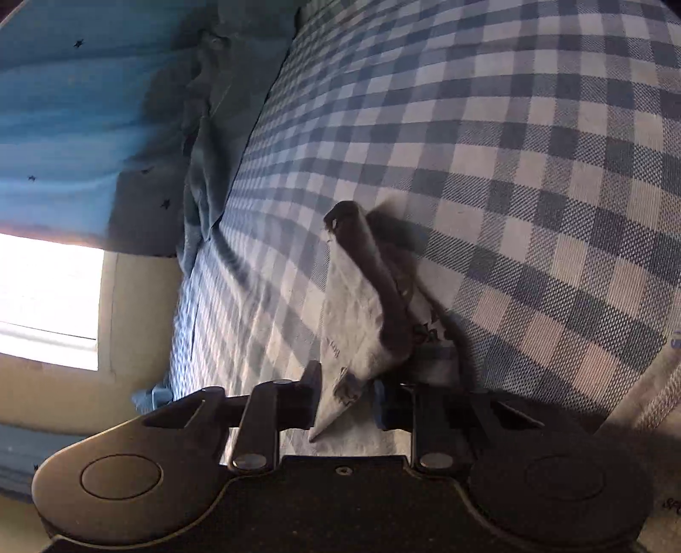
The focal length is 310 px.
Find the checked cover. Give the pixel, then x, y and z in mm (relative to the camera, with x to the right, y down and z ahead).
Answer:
[511,148], at (76, -67, 121)

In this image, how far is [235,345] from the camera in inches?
15.39

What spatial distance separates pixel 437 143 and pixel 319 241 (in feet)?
0.404

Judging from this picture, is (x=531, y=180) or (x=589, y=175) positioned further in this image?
(x=531, y=180)

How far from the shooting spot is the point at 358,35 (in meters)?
0.255

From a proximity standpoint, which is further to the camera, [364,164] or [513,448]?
[364,164]

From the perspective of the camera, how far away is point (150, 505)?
1.49 inches

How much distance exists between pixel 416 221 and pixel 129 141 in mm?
981

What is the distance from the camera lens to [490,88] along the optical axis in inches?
5.12

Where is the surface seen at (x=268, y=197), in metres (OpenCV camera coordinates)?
(-0.092, -0.115, 0.365)

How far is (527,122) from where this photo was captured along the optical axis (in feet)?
0.373

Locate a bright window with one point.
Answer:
(46, 293)

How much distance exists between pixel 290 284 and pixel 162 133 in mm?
857

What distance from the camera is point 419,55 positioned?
177 millimetres

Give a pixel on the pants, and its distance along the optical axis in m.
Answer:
(361, 298), 0.132 m

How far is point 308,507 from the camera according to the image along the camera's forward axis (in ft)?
0.147

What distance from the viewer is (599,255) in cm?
8.7

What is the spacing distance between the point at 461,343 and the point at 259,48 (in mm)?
713

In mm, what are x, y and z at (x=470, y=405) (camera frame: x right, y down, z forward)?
(34, 31, 78)

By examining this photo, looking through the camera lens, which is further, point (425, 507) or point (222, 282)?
point (222, 282)

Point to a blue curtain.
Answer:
[76,128]
